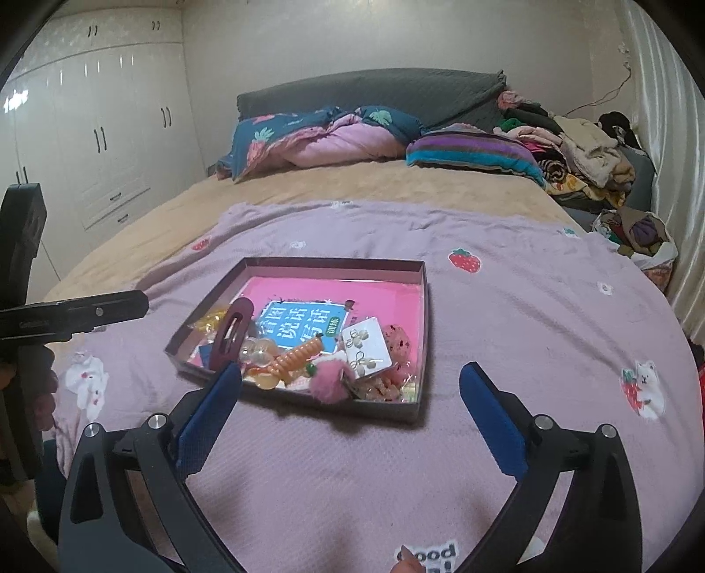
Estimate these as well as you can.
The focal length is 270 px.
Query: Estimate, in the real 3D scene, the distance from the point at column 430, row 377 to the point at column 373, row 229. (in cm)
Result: 36.2
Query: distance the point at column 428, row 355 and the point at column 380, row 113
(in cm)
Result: 122.2
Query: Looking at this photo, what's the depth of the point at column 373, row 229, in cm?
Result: 55.0
